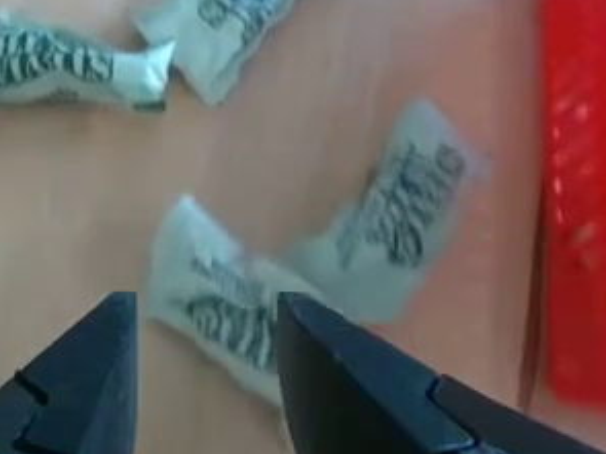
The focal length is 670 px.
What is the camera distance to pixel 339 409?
86mm

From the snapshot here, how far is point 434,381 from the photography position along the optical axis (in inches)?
3.20

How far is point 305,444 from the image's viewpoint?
0.098m

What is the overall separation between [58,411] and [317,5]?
0.133 metres

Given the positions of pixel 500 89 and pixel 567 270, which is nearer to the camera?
pixel 567 270

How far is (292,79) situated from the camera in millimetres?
161

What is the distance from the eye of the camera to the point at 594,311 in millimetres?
148

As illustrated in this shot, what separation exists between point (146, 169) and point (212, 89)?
0.080ft

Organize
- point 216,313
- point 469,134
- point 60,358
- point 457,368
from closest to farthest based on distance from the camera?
point 60,358, point 216,313, point 457,368, point 469,134

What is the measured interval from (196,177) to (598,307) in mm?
84

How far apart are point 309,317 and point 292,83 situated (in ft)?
0.253

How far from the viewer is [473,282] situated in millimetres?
162

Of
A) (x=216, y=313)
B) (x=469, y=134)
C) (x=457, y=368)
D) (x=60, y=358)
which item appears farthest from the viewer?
(x=469, y=134)

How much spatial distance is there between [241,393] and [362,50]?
8.9 centimetres

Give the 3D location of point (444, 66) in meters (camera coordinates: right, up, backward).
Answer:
(0.034, 0.040, -0.178)

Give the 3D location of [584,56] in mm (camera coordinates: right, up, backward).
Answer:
(62, 39, -168)

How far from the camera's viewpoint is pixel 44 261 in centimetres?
12.7

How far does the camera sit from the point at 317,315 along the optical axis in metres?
0.101

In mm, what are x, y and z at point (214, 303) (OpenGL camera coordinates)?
(-18, -15, -132)

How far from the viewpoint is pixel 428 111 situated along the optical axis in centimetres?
16.4

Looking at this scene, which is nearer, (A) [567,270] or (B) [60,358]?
(B) [60,358]

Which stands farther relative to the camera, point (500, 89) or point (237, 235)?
point (500, 89)

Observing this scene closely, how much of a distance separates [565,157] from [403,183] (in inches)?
1.65
